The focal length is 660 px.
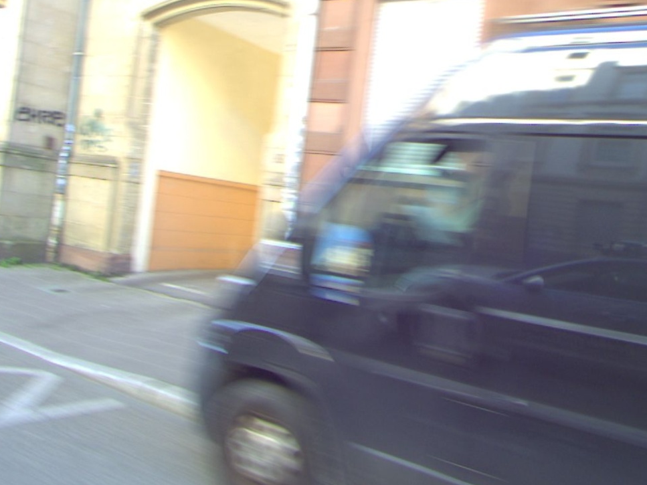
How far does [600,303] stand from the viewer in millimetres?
2283

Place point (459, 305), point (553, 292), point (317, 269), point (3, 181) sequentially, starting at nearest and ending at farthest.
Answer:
point (553, 292), point (459, 305), point (317, 269), point (3, 181)

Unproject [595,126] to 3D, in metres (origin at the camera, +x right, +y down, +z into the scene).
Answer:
(1.01, -0.41, 2.34)

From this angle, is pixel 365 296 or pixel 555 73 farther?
pixel 365 296

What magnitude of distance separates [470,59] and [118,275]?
860cm

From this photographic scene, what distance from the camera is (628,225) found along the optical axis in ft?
7.33

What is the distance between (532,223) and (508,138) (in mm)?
336

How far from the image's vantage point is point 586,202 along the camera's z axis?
2324 millimetres

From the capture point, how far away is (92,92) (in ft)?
35.5

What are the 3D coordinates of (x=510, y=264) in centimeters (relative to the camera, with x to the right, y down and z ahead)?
(73, 8, 251)

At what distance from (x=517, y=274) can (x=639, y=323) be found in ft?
1.58

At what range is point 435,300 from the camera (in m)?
2.71

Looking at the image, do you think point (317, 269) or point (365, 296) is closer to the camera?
point (365, 296)

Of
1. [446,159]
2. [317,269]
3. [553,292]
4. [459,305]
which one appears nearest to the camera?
[553,292]

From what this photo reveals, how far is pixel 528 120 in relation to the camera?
2.51 m

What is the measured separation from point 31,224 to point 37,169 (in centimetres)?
82

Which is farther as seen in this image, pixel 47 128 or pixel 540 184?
pixel 47 128

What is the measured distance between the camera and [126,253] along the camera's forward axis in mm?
10449

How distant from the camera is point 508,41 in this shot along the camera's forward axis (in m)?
2.56

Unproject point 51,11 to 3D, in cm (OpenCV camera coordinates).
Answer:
(-415, -343, 1058)

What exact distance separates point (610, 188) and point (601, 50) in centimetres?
49

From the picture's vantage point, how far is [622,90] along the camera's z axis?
2.27 metres

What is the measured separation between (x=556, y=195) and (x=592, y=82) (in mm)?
420
